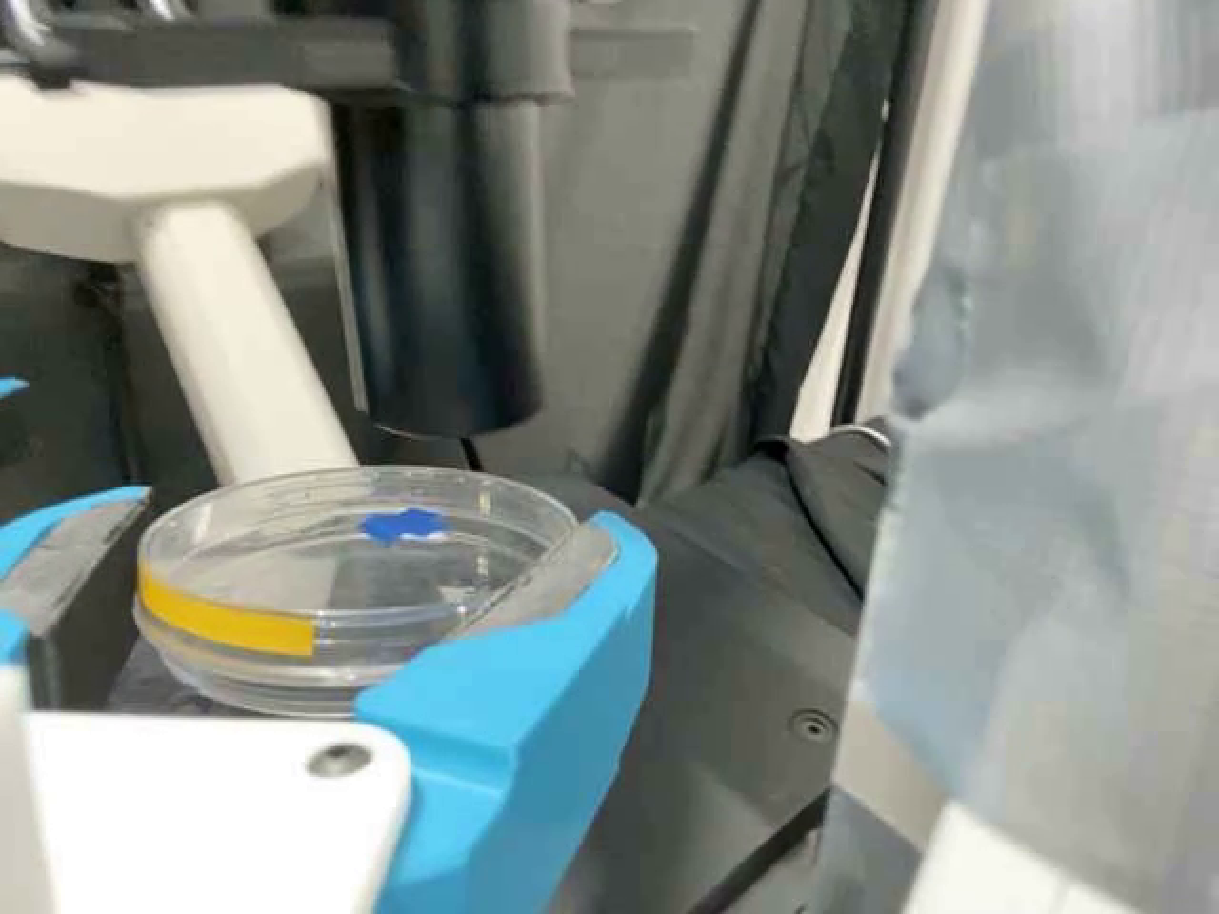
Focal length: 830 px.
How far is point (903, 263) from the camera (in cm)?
90.3
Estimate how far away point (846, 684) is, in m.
0.228
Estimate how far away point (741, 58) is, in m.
0.863
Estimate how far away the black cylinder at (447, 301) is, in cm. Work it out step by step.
True span ≈ 6.9 cm
Opposite edges: (434, 103), (457, 435)
Span in the image = √((457 - 434)² + (435 - 103)²) = 333 px
Distance = focal length · true span / span in the image = 830 · 6.9 / 333 = 17.2 cm
